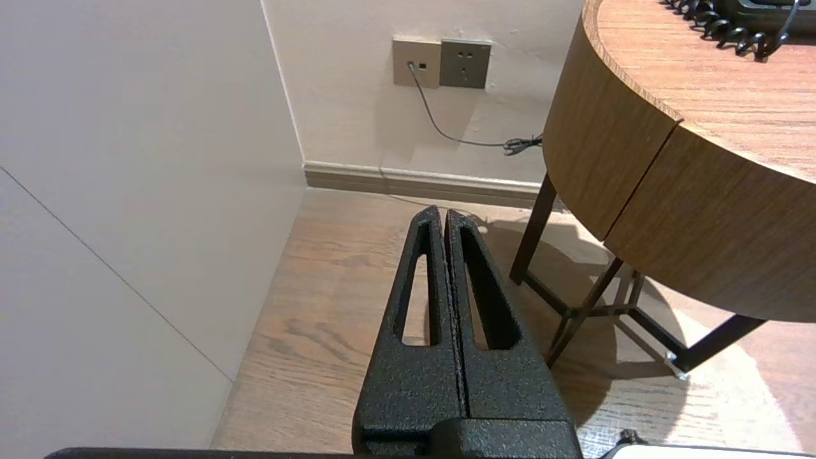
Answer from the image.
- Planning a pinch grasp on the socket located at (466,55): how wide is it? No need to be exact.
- 3 inches.
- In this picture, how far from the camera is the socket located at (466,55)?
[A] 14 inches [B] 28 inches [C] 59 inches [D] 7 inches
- [B]
